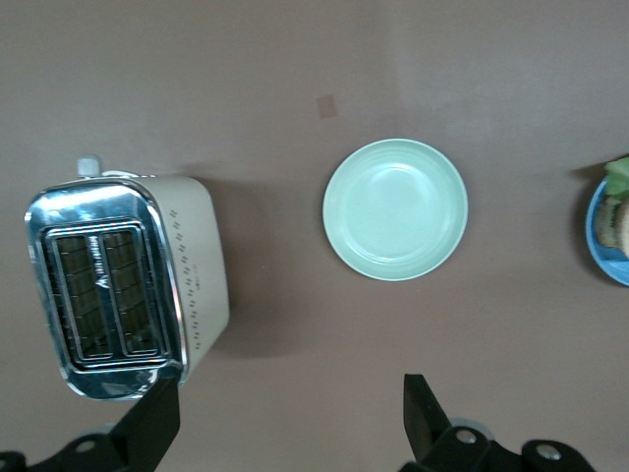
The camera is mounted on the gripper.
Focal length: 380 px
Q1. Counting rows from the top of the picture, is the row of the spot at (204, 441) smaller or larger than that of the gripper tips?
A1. larger

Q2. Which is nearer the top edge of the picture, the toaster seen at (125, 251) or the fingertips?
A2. the toaster seen at (125, 251)

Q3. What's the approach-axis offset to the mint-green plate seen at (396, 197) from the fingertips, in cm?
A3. 38.9 centimetres

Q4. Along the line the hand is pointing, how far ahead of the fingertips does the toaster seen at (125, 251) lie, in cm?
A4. 25.0 centimetres

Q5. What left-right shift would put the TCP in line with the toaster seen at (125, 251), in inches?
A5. left: 7.8 inches

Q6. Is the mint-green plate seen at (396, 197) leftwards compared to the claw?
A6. no

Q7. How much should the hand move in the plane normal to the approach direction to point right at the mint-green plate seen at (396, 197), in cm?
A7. right: 12.2 centimetres, up: 9.0 centimetres

